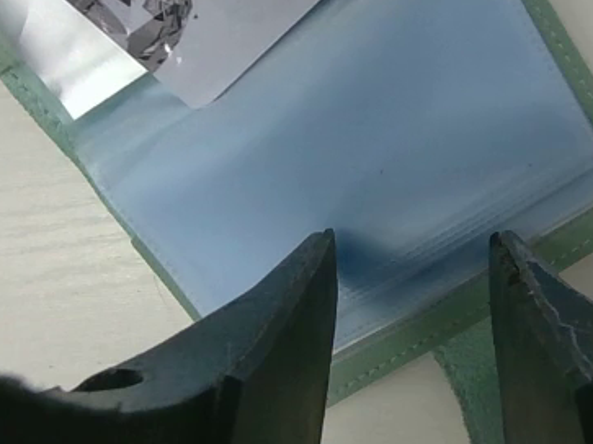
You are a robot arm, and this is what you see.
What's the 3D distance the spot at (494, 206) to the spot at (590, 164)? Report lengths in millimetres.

22

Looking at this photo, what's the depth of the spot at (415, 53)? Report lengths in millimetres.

143

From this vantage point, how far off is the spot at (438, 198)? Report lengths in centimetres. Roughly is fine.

15

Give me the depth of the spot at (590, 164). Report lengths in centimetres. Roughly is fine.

14

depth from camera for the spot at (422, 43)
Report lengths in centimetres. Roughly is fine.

14

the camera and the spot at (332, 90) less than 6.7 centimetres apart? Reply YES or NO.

NO

